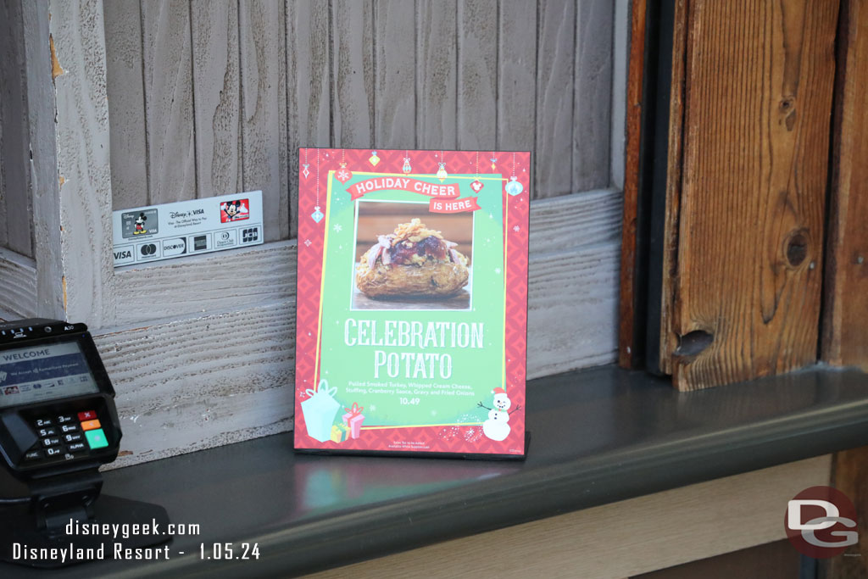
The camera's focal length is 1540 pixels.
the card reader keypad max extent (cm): 7
